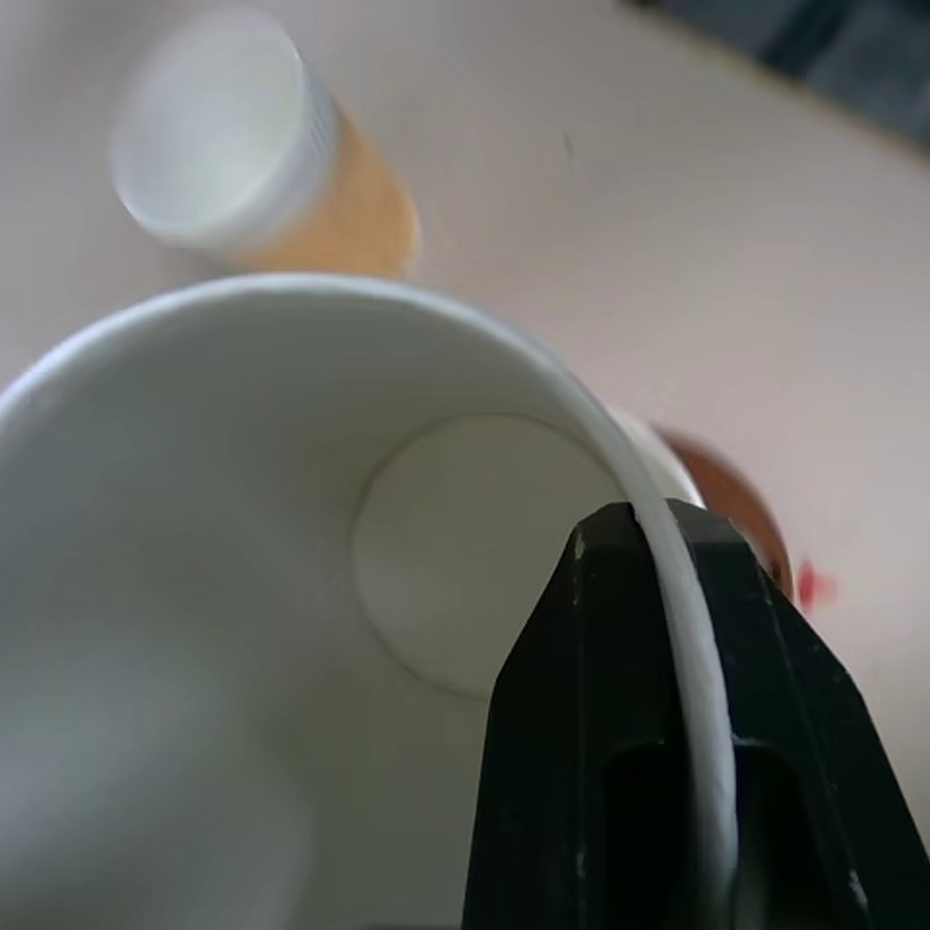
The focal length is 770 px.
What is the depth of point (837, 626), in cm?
23.1
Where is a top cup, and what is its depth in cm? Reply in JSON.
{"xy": [241, 165], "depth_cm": 23.0}
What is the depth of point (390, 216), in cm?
28.5
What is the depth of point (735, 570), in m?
0.07
